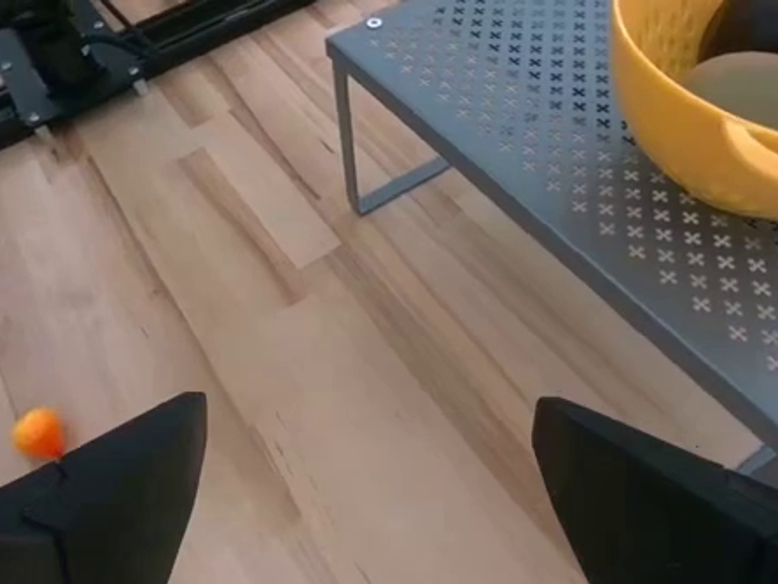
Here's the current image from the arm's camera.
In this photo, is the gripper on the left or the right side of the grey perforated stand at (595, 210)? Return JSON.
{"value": "left"}
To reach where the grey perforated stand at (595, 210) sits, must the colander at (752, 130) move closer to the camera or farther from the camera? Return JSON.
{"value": "farther"}
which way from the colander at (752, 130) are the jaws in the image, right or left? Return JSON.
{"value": "left"}
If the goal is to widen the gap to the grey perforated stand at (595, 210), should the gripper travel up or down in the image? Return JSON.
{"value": "down"}
